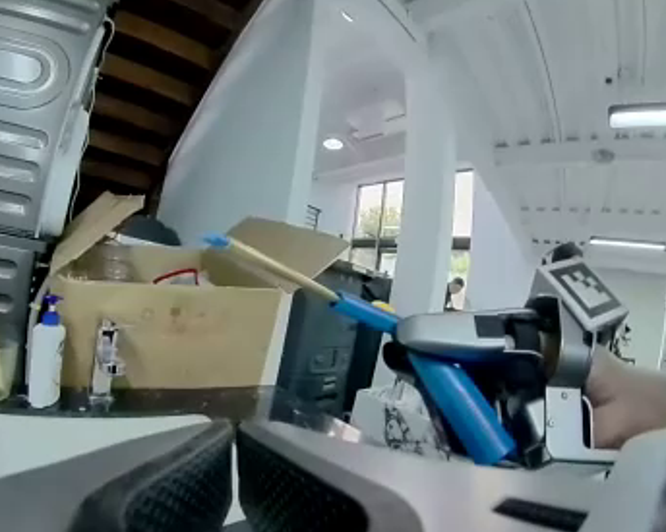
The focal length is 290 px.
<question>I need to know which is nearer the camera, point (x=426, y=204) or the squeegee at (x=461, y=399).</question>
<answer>squeegee at (x=461, y=399)</answer>
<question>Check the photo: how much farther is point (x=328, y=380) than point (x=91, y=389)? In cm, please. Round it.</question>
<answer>104</answer>
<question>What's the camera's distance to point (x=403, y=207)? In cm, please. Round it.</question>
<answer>175</answer>
